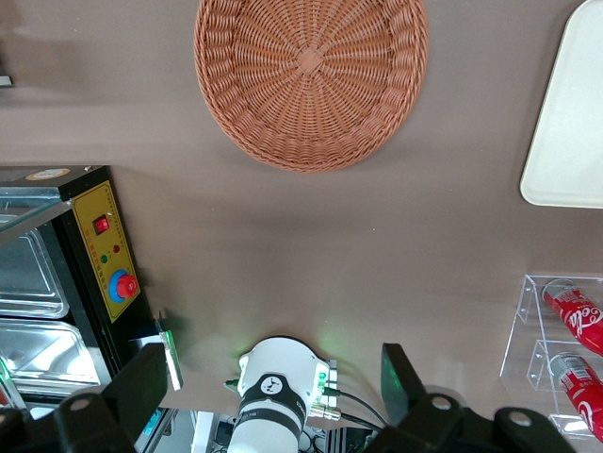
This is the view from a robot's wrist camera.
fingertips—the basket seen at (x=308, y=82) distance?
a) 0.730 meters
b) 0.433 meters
b
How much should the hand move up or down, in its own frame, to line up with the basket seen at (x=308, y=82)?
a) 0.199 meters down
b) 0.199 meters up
b
